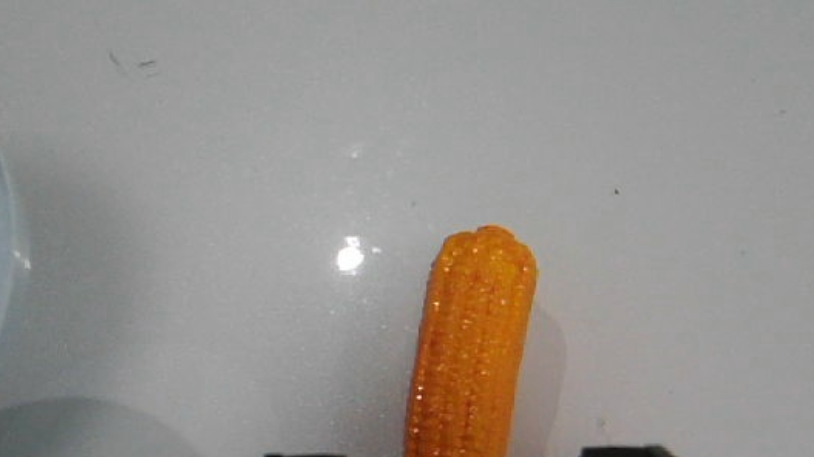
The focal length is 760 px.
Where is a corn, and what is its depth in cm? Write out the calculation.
Pixel: (481, 281)
Edge pixels: (411, 384), (513, 402)
Size in pixels = √((513 − 411)² + (402 − 384)²) = 104 px
Actual size ≈ 4.1 cm
Distance from the camera = focal length × actual size / size in pixels = 760 × 4.1 / 104 = 30.0 cm
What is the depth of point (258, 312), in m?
0.362
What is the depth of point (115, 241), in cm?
38.9
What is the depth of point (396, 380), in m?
0.340
